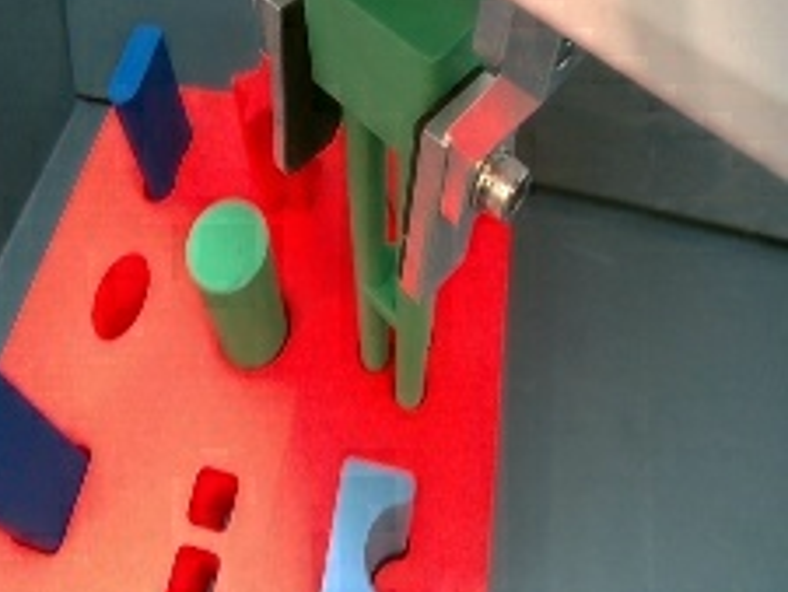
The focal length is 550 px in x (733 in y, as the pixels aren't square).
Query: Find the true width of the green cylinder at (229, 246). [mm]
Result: 30 millimeters
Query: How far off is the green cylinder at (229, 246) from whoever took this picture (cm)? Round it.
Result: 21 centimeters
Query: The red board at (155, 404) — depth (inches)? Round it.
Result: 10 inches
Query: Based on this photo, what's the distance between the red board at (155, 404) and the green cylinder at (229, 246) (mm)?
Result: 71 millimeters
